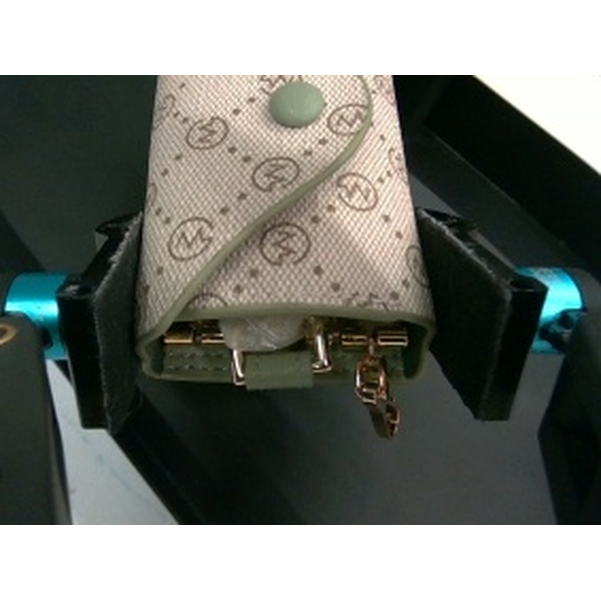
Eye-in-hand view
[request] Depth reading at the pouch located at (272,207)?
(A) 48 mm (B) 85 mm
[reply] B
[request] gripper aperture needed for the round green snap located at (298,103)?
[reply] 11 mm
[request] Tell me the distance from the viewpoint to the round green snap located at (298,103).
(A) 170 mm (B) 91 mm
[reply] B
